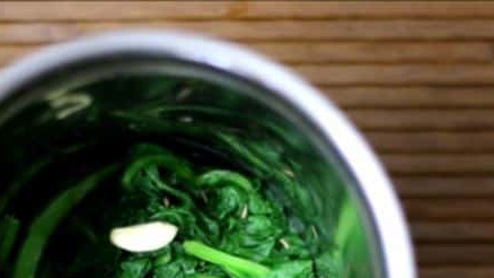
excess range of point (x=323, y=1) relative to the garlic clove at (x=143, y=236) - 7.5 cm.
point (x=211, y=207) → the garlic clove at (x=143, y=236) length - 2.4 cm.
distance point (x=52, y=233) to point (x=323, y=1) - 14.7 cm.
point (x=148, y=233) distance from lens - 45.4 cm.
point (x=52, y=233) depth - 45.6 cm.
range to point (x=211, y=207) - 46.0 cm.
